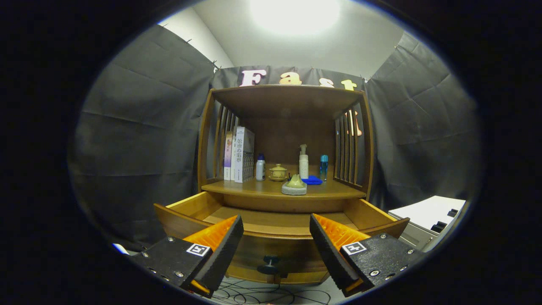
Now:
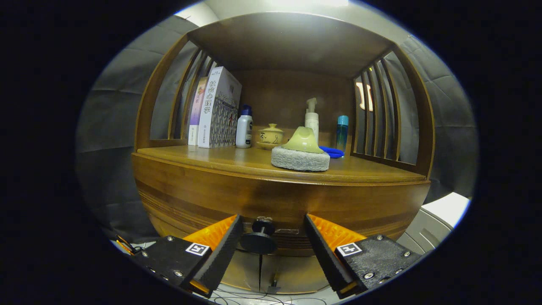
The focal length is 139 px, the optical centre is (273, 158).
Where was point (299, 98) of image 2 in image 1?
[295, 140]
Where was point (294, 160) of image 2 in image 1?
[290, 191]
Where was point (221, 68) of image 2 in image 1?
[243, 129]
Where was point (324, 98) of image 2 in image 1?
[312, 138]
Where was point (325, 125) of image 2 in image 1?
[314, 159]
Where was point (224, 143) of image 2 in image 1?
[248, 178]
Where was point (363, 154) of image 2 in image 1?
[339, 178]
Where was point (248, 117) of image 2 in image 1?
[262, 161]
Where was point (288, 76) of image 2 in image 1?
[286, 123]
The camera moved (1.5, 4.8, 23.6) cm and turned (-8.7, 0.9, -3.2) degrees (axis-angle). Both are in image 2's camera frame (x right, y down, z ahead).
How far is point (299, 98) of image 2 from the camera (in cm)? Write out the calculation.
Same point in image 1: (295, 140)
Lens distortion: too large to triangulate
Estimated depth ≈ 45.8 cm
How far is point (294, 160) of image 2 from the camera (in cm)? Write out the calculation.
Same point in image 1: (290, 191)
Lens distortion: too large to triangulate
Estimated depth ≈ 15.5 cm
